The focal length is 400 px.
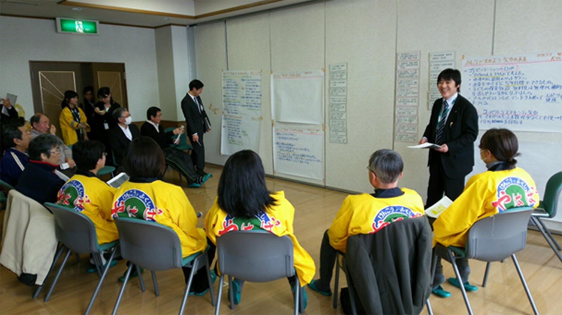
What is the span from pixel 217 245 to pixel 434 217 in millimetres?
1362

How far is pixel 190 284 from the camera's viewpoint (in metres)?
2.22

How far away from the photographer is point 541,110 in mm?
3520

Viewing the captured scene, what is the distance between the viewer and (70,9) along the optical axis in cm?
559

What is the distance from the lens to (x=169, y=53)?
712cm

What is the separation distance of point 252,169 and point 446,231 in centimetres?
116

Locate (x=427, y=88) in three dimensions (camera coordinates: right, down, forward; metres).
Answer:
(1.53, -0.72, 4.21)

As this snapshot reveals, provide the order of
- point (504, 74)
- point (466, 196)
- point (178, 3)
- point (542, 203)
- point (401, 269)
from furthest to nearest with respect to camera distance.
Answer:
point (178, 3)
point (504, 74)
point (542, 203)
point (466, 196)
point (401, 269)

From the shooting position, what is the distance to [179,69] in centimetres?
711

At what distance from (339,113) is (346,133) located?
0.27 meters

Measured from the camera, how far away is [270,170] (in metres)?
6.26

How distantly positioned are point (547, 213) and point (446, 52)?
1.85 m

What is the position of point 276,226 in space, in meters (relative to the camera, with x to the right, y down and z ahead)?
(-0.02, 0.35, 2.06)

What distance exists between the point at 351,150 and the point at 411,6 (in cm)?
177

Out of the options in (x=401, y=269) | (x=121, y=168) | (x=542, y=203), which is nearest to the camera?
(x=401, y=269)

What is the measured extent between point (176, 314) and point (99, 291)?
0.69 metres

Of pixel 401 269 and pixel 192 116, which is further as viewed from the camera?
pixel 192 116

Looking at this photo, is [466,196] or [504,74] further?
[504,74]

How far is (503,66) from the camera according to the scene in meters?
3.67

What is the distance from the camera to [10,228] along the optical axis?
104 inches

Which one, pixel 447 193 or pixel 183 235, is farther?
pixel 447 193

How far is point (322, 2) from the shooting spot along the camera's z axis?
198 inches

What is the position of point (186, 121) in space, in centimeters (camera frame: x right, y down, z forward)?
(-135, -52, 578)
